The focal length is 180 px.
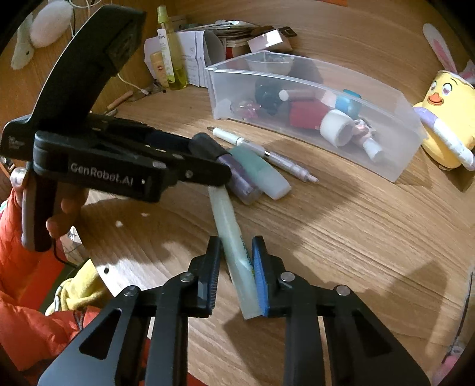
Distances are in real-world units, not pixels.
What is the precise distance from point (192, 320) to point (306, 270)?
0.086 meters

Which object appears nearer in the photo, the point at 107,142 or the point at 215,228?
the point at 107,142

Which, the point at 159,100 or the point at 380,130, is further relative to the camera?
the point at 159,100

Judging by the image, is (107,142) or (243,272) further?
(243,272)

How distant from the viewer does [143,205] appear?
0.535ft

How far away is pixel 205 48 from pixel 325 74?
0.221 m

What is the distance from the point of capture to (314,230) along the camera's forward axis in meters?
0.133

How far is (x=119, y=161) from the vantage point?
0.072m

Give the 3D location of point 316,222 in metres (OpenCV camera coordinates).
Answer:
(0.066, 0.020, 0.137)

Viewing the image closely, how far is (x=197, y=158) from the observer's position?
0.119 metres

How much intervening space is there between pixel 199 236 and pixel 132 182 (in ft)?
0.245

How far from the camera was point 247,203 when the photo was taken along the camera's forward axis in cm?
14.9

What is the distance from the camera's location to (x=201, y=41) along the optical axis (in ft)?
0.805

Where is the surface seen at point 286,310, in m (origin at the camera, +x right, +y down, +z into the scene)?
(0.021, 0.047, 0.062)

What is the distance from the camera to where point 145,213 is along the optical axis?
157mm

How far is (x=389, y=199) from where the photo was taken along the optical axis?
0.461 ft

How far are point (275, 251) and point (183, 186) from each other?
0.341ft

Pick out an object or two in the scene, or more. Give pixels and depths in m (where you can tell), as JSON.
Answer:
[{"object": "black-and-purple tube", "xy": [237, 175], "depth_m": 0.148}, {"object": "yellow chick plush", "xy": [445, 115]}, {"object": "clear plastic bin", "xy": [397, 166]}, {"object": "white pen", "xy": [279, 162], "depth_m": 0.170}, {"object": "pale green tube", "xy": [234, 246], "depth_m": 0.114}, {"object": "yellow bottle", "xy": [172, 56], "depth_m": 0.290}]
